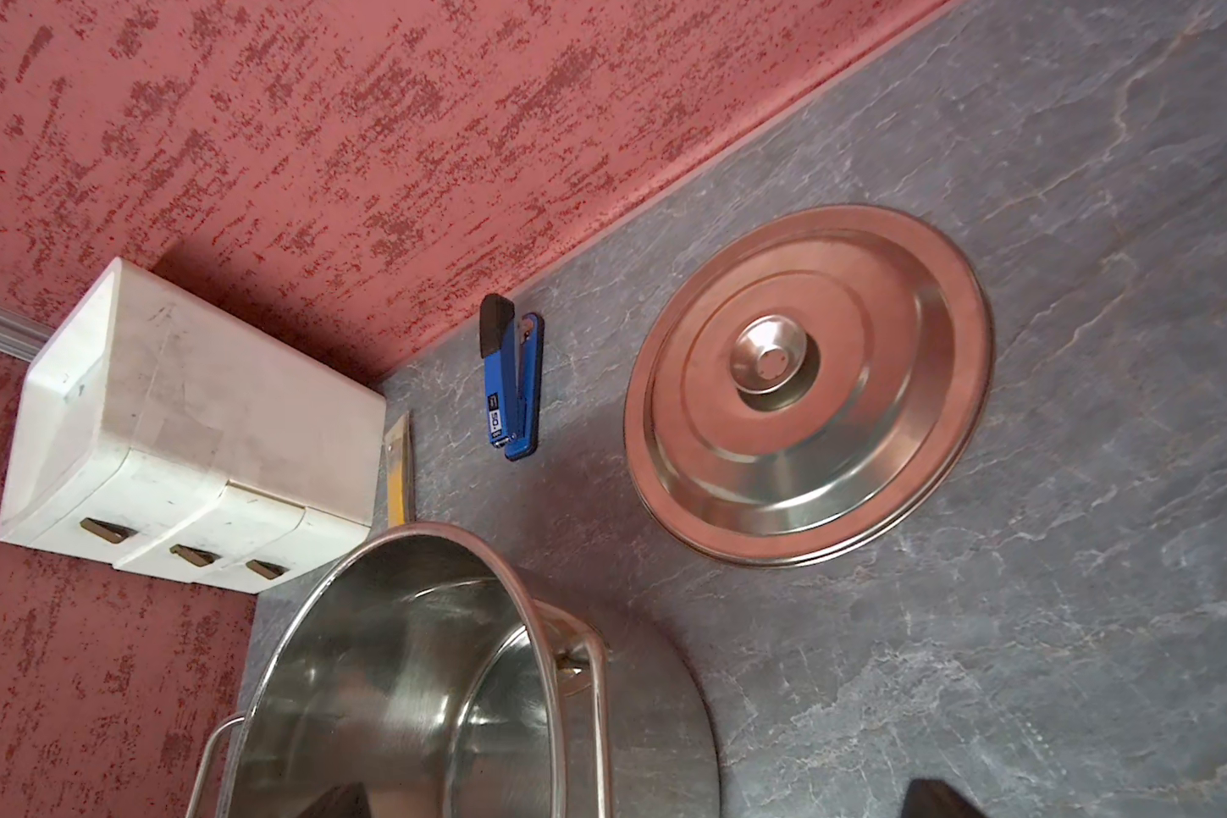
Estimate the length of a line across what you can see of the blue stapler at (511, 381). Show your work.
True span ≈ 14.8 cm
Opposite edges: (511, 302), (511, 459)
Span in the image = 459 - 302 = 157 px
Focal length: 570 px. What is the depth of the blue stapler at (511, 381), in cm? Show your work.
Distance from the camera = focal length × true span / span in the image = 570 × 14.8 / 157 = 53.7 cm
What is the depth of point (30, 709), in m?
0.60
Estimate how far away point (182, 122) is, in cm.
49.1
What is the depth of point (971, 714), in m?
0.29
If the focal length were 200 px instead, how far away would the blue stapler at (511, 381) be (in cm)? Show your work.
Distance from the camera = focal length × true span / span in the image = 200 × 14.8 / 157 = 18.9 cm
